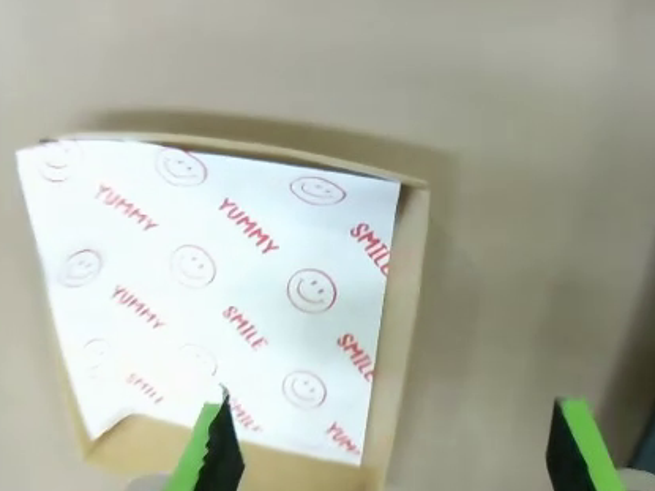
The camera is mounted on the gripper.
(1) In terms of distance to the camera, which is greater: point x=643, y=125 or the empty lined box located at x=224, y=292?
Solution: empty lined box located at x=224, y=292
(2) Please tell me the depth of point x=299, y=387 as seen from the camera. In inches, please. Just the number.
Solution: 8.3
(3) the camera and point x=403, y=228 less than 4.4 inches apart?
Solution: No.
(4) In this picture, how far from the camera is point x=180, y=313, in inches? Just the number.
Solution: 8.2
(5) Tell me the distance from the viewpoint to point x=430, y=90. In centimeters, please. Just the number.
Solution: 17.0
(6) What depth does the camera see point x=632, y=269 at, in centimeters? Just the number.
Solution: 17.4
